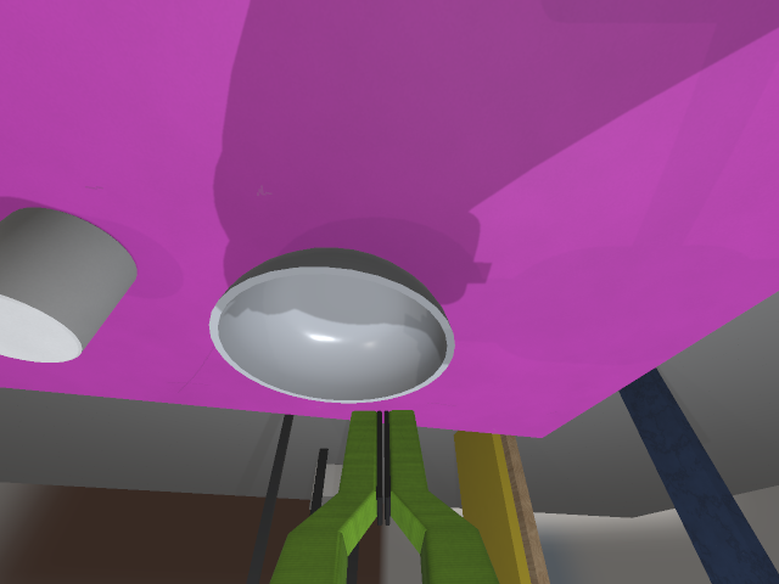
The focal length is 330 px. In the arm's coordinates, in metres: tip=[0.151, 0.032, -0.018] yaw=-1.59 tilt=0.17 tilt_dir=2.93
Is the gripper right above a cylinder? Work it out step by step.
Cylinder: at (56, 284)
Going straight down, the gripper lands at: (386, 302)
Gap right in the image ≈ -0.109 m
Gap up in the image ≈ 0.035 m
Image right, in the arm's axes = (cos(yaw), sin(yaw)) = (cos(-1.59), sin(-1.59)) = (-0.019, -1.000)
Image up, in the arm's axes = (-sin(yaw), cos(yaw)) = (1.000, -0.019)
Move = gap right × image right + gap up × image up = -0.109 × (-0.019, -1.000) + 0.035 × (1.000, -0.019) = (0.037, 0.108) m
Goal = tip + move = (0.151, 0.032) + (0.037, 0.108) = (0.188, 0.140) m
Length of the move = √(0.037² + 0.108²) = 0.114 m
Lined up (within 0.02 m)? 0.114 ≥ 0.02, so no
